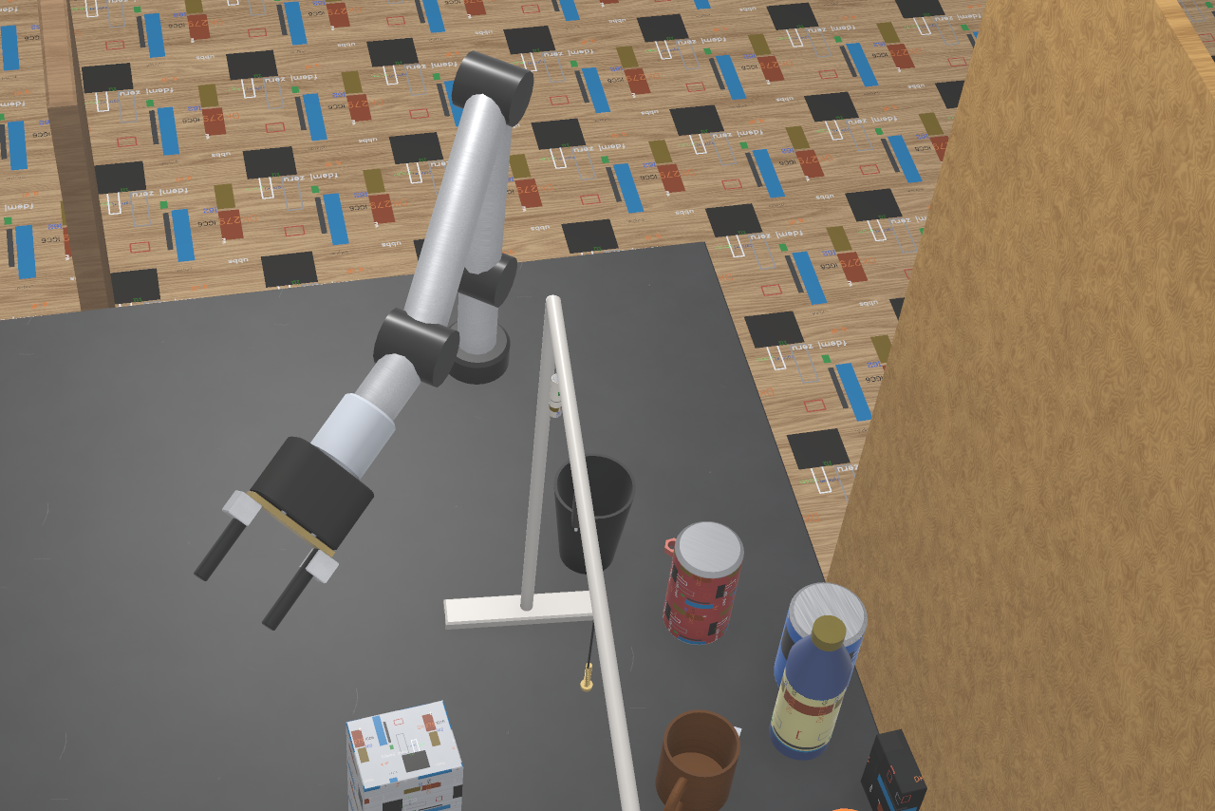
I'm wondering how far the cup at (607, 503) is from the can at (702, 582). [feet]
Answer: 0.6
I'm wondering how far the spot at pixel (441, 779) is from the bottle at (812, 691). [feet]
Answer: 1.2
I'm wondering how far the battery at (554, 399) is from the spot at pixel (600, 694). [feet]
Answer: 1.4
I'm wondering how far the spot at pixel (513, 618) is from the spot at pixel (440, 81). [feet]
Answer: 6.9
